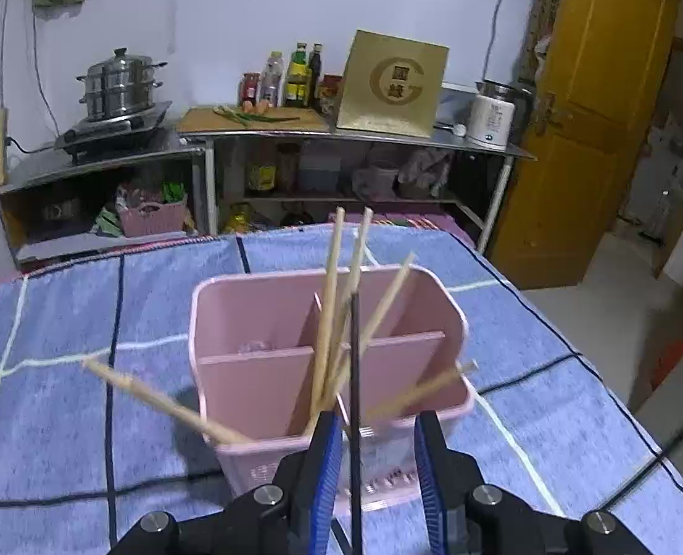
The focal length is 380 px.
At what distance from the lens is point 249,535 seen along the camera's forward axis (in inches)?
2.35

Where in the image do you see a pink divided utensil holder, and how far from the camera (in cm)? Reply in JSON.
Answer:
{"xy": [263, 381], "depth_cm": 20.0}

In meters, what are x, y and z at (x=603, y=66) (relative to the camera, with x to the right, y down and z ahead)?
(1.043, -0.939, 1.126)

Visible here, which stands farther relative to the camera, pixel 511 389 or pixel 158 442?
pixel 511 389

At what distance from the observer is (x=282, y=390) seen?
207 millimetres

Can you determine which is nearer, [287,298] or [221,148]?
[287,298]

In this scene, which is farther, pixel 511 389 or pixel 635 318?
pixel 635 318

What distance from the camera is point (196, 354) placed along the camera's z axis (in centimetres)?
17.8

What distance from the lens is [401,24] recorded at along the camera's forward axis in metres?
1.285

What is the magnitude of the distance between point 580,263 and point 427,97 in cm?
141.3

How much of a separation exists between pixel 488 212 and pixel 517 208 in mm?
171

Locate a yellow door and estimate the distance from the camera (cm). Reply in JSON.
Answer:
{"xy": [583, 109], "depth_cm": 124.1}

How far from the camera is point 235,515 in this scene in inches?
2.61

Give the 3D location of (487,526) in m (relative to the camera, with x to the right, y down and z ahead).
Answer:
(0.029, 0.050, 0.060)

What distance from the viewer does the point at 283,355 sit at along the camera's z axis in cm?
19.7

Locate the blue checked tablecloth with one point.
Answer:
[47,449]

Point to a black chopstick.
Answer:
[356,510]

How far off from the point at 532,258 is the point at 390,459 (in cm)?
171.7

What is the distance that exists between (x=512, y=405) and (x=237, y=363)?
265mm

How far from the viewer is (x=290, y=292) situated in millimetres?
234

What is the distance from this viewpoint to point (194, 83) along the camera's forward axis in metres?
1.248
